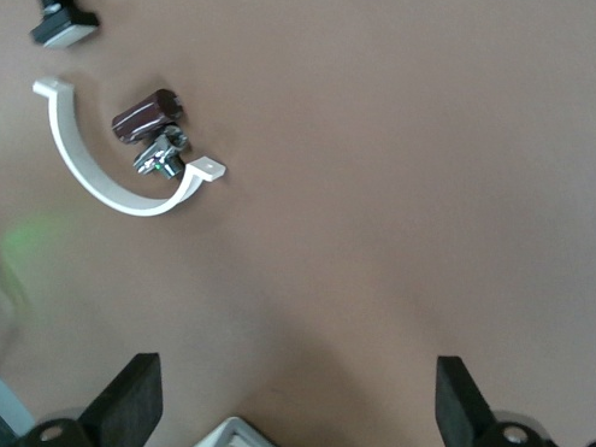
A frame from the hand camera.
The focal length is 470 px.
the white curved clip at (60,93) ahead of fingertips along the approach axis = 11.0 inches.
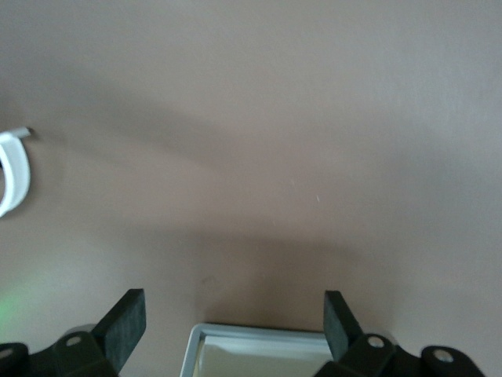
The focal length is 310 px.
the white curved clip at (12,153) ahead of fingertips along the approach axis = 6.5 inches.
